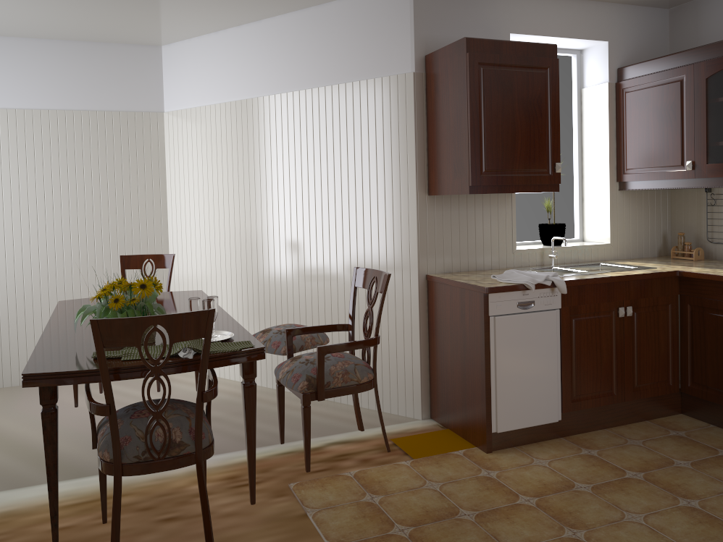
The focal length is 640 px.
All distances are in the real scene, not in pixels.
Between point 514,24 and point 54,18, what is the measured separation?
9.40 ft

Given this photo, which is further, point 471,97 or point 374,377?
point 471,97

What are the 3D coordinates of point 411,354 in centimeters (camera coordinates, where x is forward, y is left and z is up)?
(368, -28, -47)

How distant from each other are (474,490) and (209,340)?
1.47m

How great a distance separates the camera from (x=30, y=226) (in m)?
4.52

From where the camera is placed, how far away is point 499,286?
10.1ft

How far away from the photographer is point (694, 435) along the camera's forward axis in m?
3.32

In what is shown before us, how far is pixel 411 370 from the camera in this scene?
3689 millimetres

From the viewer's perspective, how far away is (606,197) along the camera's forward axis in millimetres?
4072

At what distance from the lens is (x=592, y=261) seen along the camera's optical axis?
4039 millimetres

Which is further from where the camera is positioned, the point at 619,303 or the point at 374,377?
the point at 619,303

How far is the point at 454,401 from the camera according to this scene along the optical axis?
11.2 feet

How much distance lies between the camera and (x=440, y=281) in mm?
3462

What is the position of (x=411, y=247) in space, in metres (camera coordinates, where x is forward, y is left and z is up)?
(3.60, -0.28, 0.13)

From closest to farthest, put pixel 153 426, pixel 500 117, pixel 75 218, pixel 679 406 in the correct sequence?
pixel 153 426 < pixel 500 117 < pixel 679 406 < pixel 75 218

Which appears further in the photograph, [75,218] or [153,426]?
[75,218]

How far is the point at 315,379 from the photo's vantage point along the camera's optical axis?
254cm

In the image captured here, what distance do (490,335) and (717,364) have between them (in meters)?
1.26

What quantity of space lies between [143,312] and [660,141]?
3.03 m

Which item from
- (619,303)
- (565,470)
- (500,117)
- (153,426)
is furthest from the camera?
(619,303)

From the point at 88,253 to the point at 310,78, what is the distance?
2.13 meters

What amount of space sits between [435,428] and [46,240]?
3.03 m

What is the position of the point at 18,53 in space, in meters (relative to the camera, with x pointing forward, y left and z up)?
(4.38, 2.40, 1.53)
